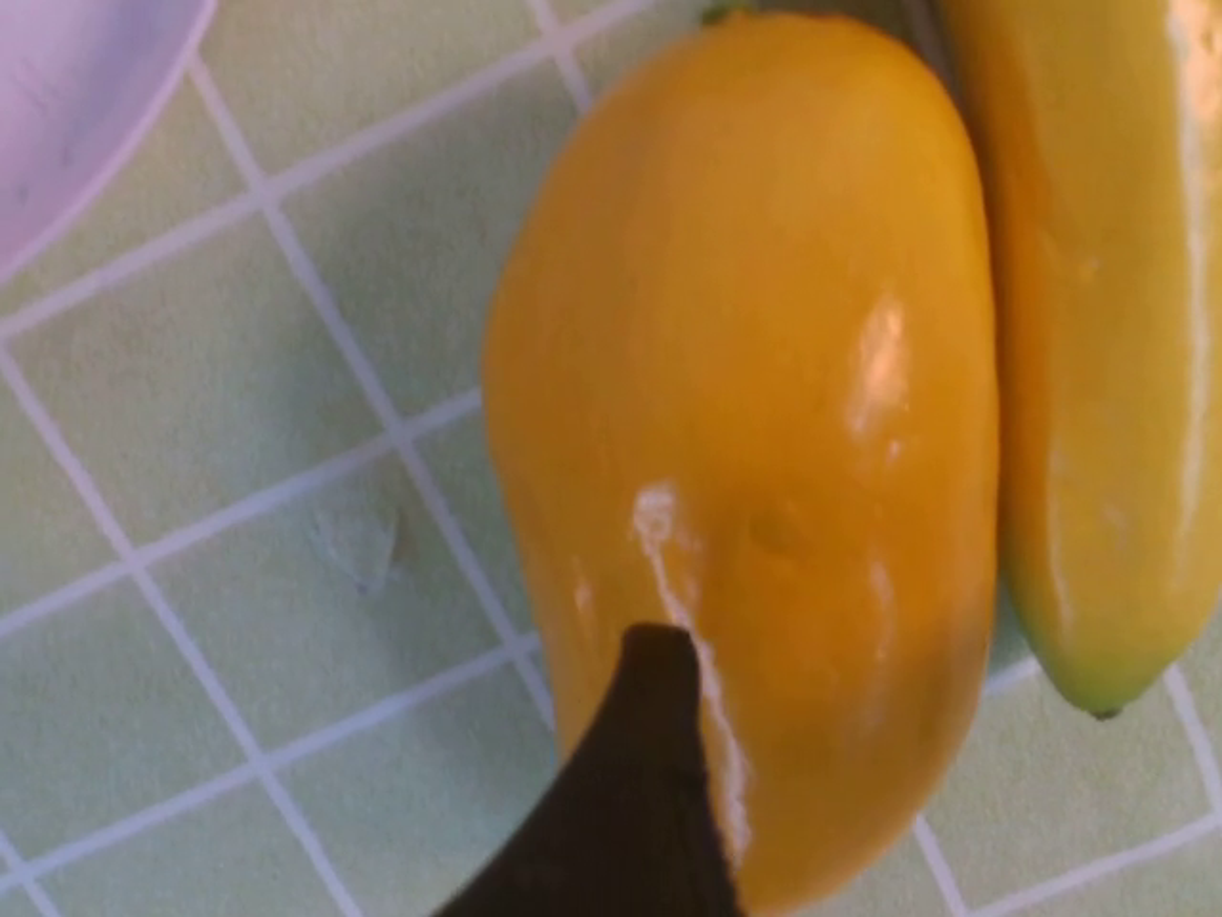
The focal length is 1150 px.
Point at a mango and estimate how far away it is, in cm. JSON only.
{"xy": [764, 419], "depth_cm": 12.3}
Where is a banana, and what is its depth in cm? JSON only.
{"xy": [1100, 342], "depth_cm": 14.1}
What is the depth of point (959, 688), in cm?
14.2
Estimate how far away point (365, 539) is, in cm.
18.7
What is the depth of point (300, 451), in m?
0.183
